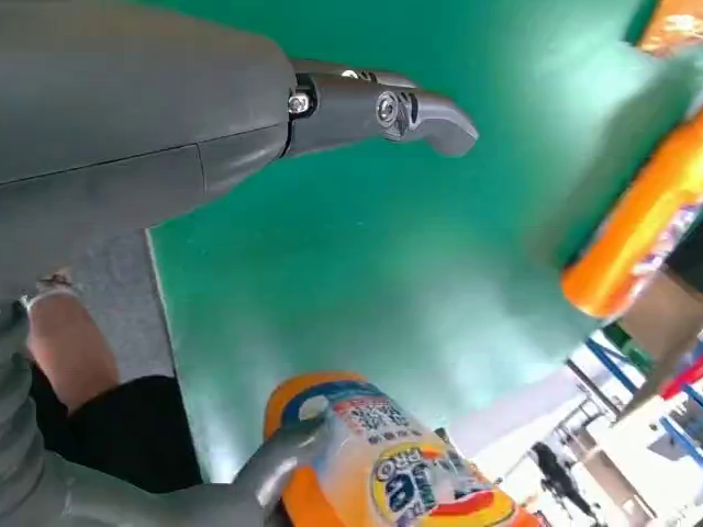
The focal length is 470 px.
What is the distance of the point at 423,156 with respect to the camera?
0.980 ft

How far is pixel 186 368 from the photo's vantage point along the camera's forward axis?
0.35 metres

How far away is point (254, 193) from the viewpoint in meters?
0.26

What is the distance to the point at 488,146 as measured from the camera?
1.051ft

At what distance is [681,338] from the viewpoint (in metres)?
0.76
